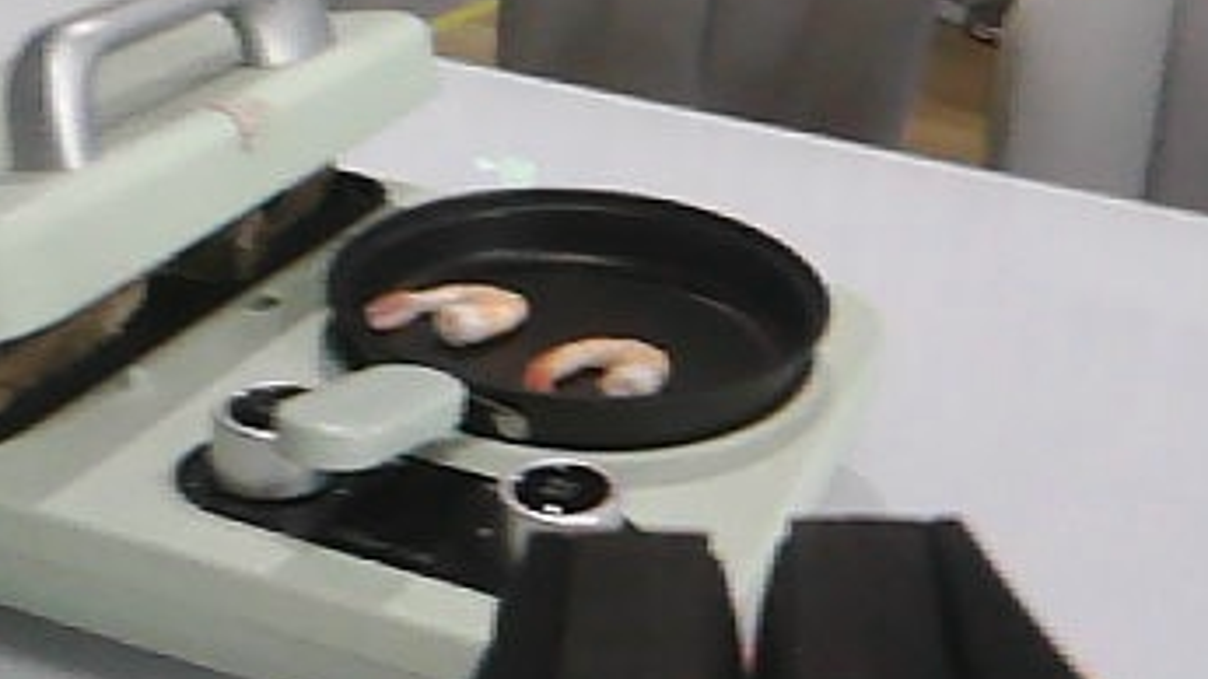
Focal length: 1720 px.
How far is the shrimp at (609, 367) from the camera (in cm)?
53.7
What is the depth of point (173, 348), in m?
0.53
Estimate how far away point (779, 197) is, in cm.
87.2
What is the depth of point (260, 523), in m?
0.45
